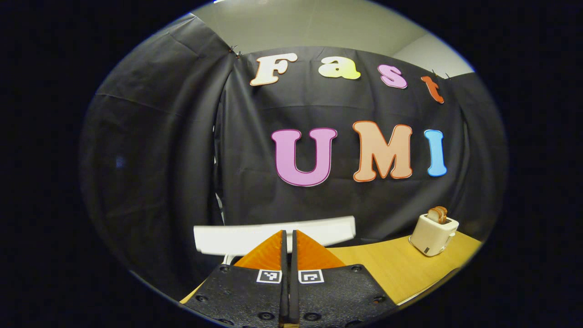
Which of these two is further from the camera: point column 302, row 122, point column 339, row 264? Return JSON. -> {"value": "point column 302, row 122"}
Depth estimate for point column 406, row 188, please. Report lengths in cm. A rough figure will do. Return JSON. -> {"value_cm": 58}
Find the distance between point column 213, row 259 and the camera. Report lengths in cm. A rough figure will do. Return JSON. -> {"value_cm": 53}
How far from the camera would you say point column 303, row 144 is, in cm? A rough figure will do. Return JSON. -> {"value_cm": 68}
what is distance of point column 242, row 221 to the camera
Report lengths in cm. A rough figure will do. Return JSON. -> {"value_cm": 65}
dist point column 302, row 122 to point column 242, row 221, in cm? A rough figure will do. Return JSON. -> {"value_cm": 63}
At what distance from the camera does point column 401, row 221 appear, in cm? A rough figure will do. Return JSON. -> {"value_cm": 57}
